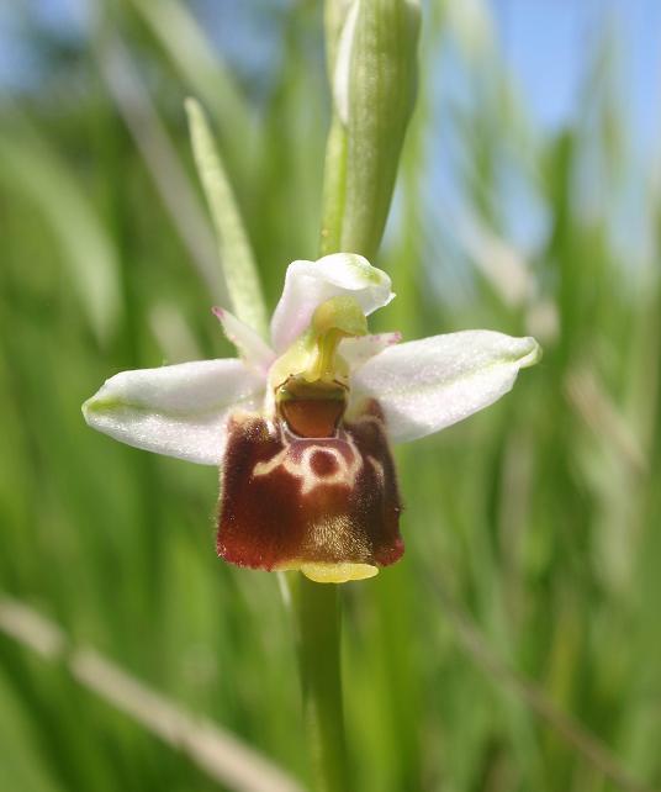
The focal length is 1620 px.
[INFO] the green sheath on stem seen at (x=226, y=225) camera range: 10.8 cm
